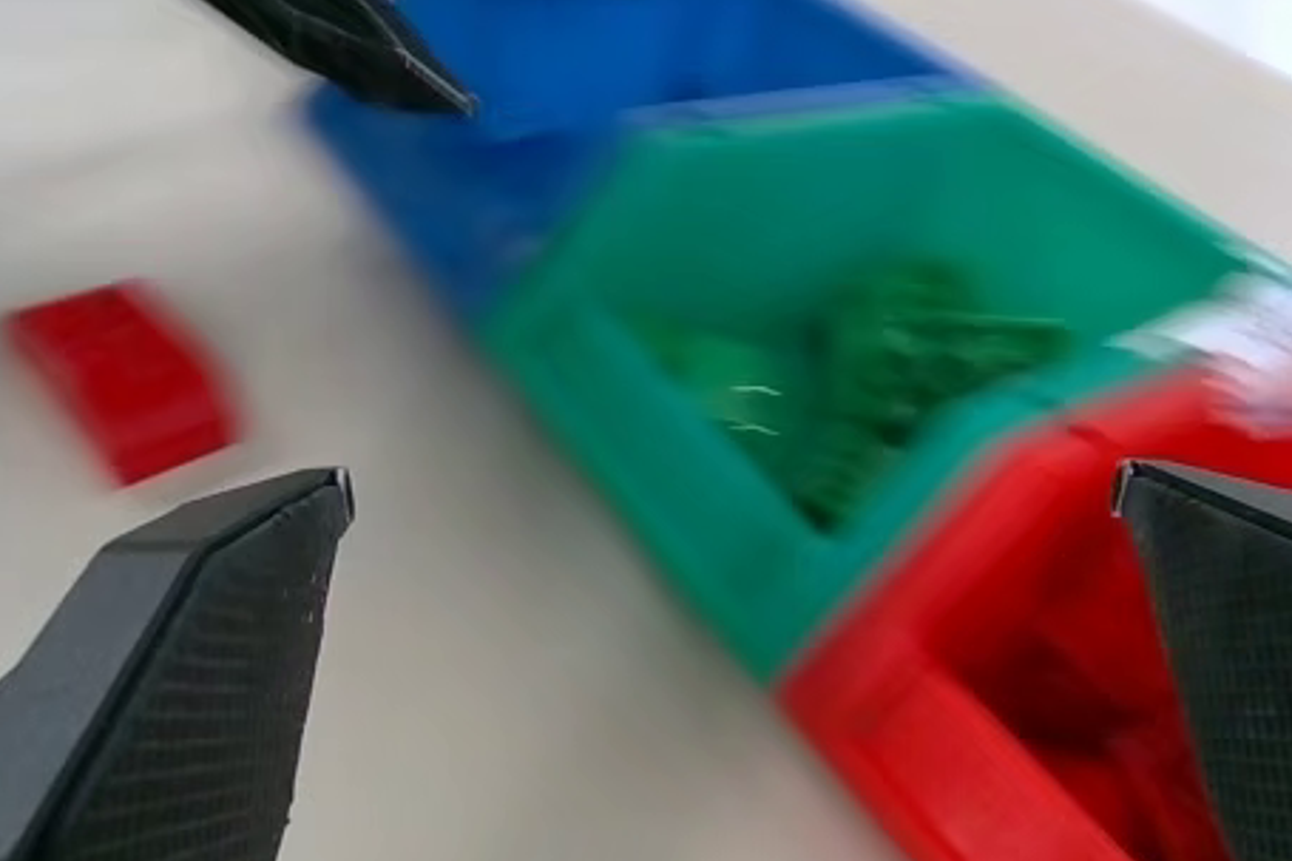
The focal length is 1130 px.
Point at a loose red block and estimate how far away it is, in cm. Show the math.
Pixel: (120, 382)
Endpoints: (72, 418), (183, 330)
Span in pixels = sqrt((183 - 72)^2 + (418 - 330)^2) = 142 px
True span ≈ 3.2 cm
Depth = focal length * true span / span in pixels = 1130 * 3.2 / 142 = 25.5 cm
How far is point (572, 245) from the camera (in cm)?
26.3
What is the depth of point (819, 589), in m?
0.216
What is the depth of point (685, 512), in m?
0.239
